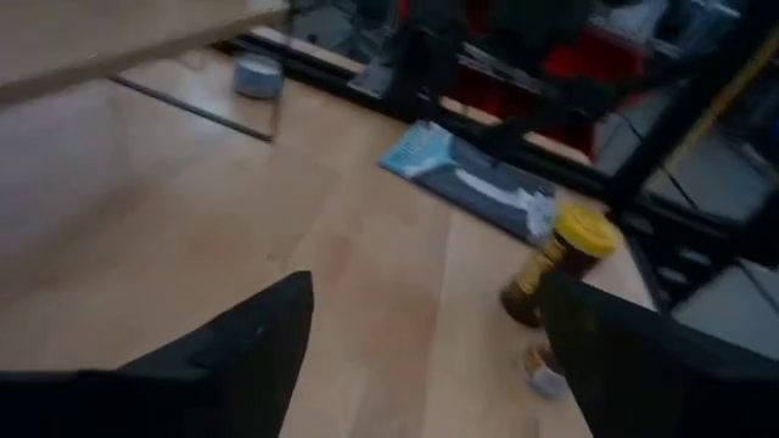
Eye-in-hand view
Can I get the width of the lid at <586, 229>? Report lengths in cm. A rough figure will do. About 5cm across.
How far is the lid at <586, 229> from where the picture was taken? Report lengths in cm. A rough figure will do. The depth is 29cm.
